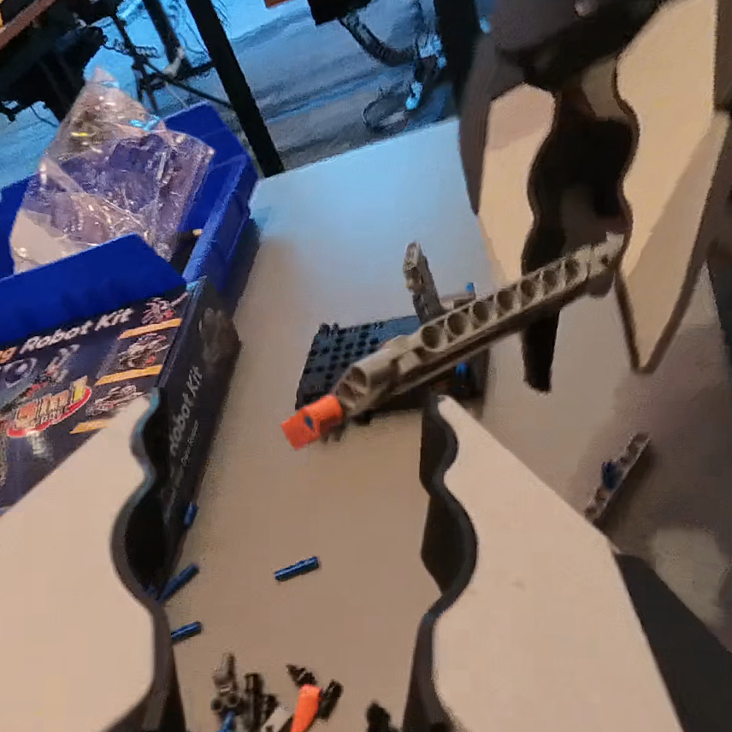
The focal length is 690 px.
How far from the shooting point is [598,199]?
254 mm

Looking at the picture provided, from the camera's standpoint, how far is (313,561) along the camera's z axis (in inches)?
13.10

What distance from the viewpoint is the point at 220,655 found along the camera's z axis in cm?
31.2

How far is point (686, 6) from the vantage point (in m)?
0.211

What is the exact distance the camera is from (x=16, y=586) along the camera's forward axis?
0.257 feet

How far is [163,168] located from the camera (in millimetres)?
596

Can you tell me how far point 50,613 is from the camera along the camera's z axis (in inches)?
2.94

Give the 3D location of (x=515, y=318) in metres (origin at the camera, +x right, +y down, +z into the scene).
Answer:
(0.035, -0.009, 0.178)

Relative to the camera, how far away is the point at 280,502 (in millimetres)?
379

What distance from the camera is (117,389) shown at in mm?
414
